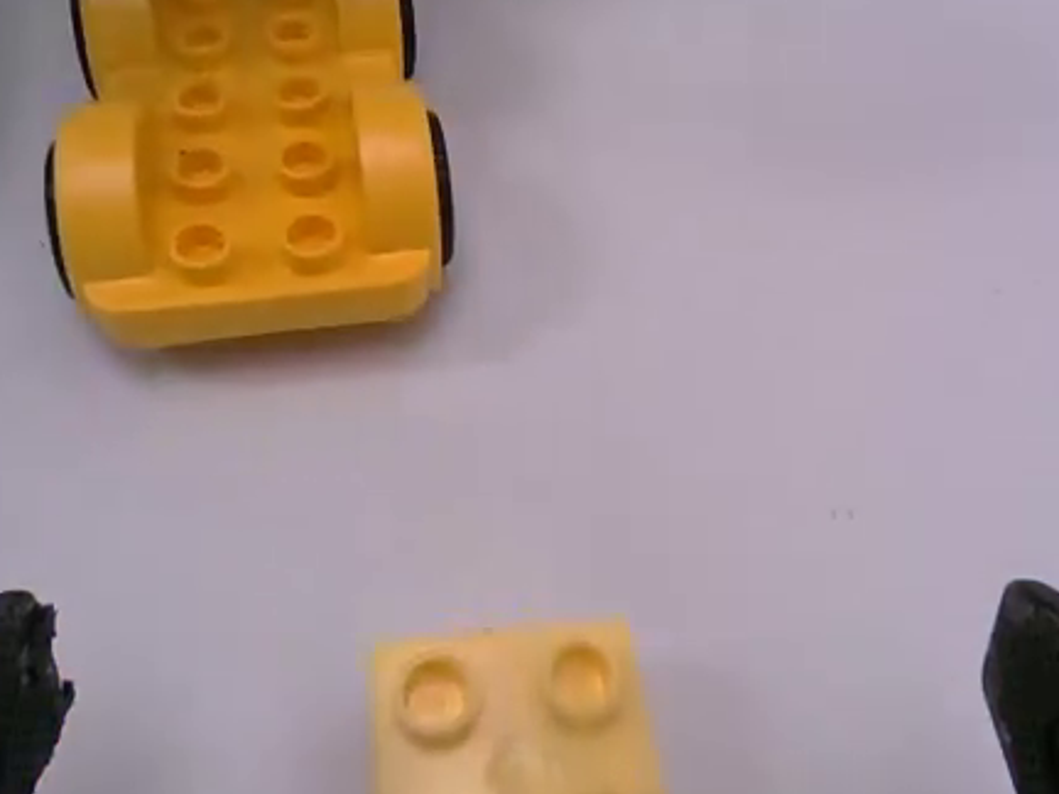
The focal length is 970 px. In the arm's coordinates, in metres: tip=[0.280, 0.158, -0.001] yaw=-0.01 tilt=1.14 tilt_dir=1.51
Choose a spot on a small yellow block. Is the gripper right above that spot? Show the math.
Small yellow block: at (518, 758)
Going straight down, the gripper lands at: (506, 696)
Offset right in the image ≈ 0.001 m
Offset up in the image ≈ -0.007 m
Image right, in the arm's axes = (cos(yaw), sin(yaw)) = (cos(-0.01), sin(-0.01)) = (1.000, -0.010)
Image up, in the arm's axes = (-sin(yaw), cos(yaw)) = (0.010, 1.000)
Move = offset right × image right + offset up × image up = 0.001 × (1.000, -0.010) + (-0.007) × (0.010, 1.000) = (0.001, -0.007) m
New position = tip + move = (0.280, 0.158) + (0.001, -0.007) = (0.281, 0.151) m
Length of the move = √(0.001² + (-0.007)²) = 0.007 m
Lined up (within 0.02 m)? 0.007 < 0.02, so yes
